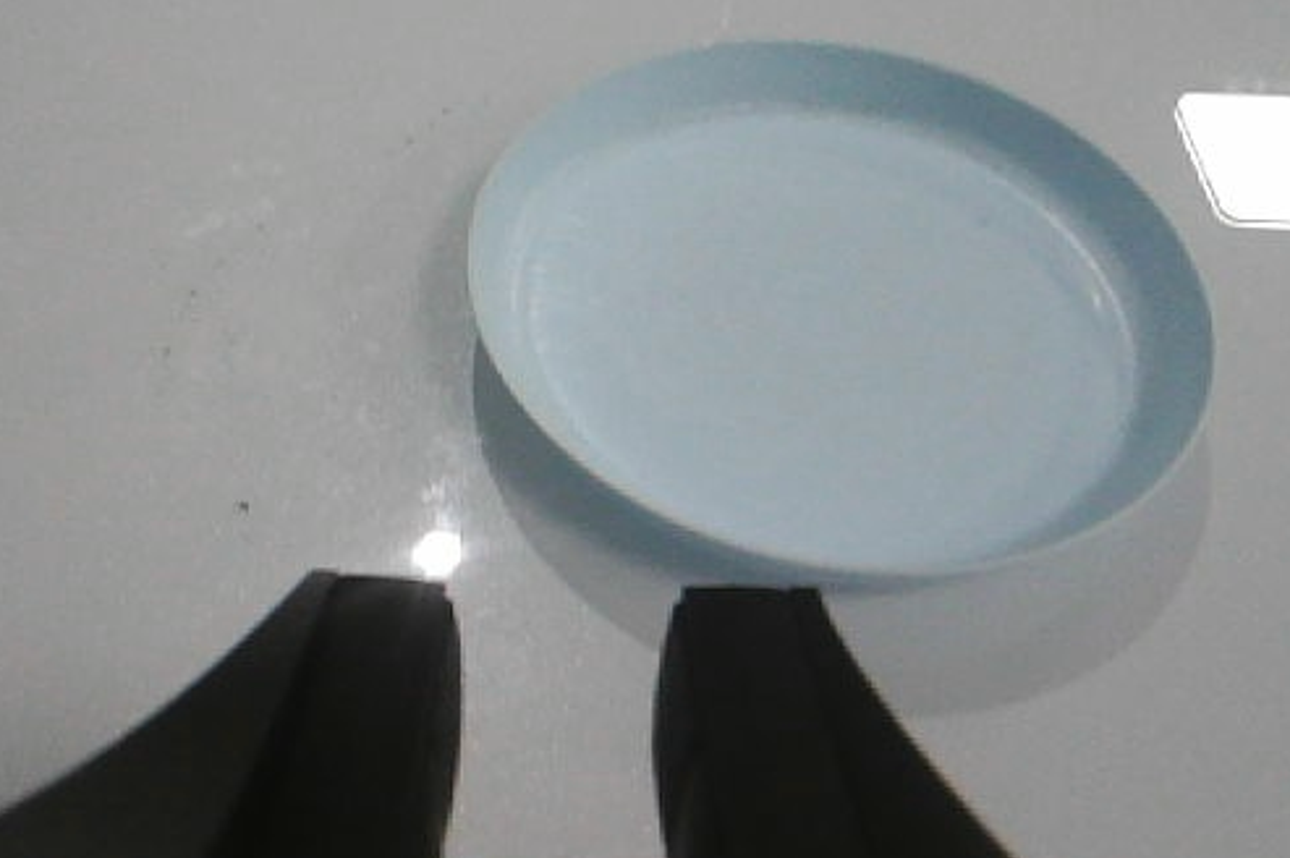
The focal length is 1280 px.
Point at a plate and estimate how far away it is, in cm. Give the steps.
Position in the image: (825, 299)
Edges: (474, 308), (1207, 308)
Apparent span = 1207 − 474 = 733 px
True span ≈ 18.6 cm
Depth = focal length × true span / apparent span = 1280 × 18.6 / 733 = 32.5 cm
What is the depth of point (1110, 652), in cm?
28.1
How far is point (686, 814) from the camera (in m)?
0.091
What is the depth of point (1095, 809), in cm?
25.9
